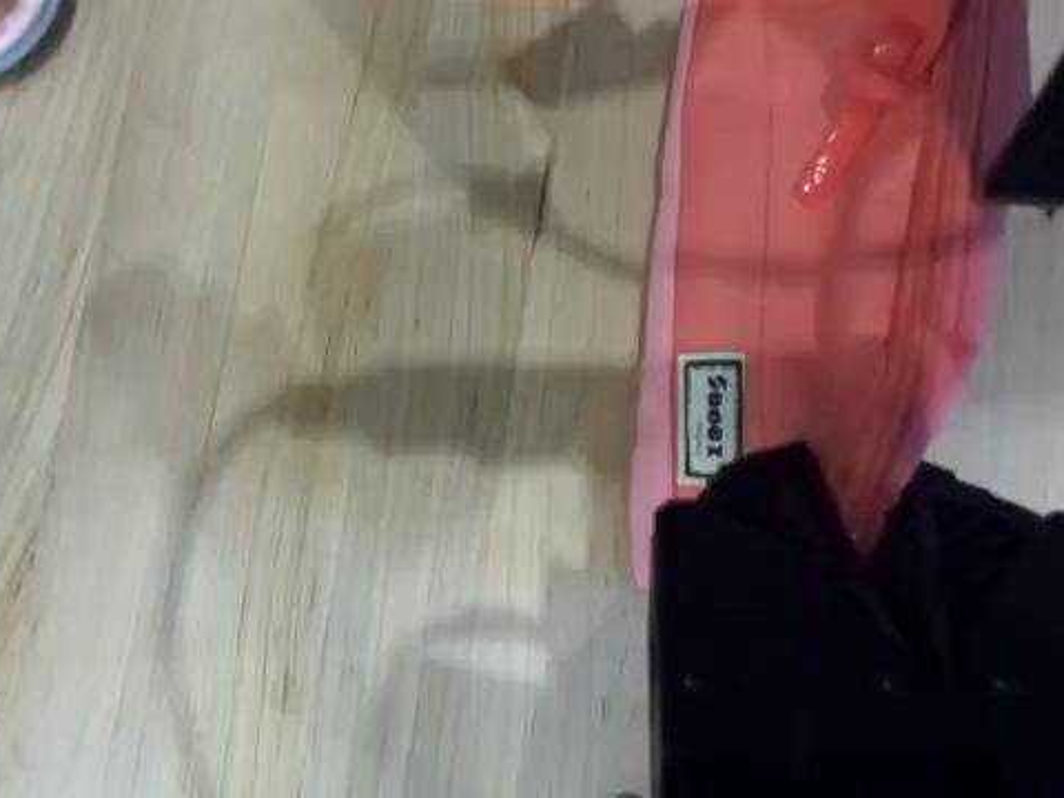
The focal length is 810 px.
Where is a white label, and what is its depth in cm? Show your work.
Pixel: (708, 417)
Edge pixels: (679, 420), (741, 420)
Size in the image = 741 - 679 = 62 px
Real size ≈ 1.7 cm
Depth = focal length × real size / size in the image = 810 × 1.7 / 62 = 22.2 cm
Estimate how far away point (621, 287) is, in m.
0.268
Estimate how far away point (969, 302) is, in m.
0.202
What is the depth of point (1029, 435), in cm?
27.3
